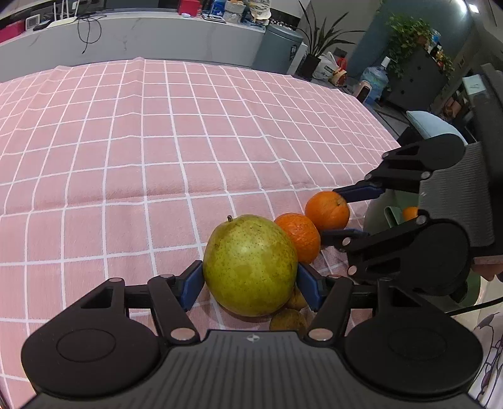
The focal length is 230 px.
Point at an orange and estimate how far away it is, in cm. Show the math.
Location: (306, 239)
Opposite edges: (288, 213), (315, 258)
Apparent span = sqrt((315 - 288)^2 + (258 - 213)^2) = 52 px
True span: about 4.3 cm
Distance = focal length * true span / apparent span = 230 * 4.3 / 52 = 19.0 cm
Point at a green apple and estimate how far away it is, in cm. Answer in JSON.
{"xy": [250, 257], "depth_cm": 12.7}
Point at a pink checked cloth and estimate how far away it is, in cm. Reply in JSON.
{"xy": [124, 161], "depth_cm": 20.8}
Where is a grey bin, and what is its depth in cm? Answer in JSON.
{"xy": [280, 43], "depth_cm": 119.8}
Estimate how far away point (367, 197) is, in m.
0.20
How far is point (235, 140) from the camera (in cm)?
28.2
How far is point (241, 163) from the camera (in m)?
0.26
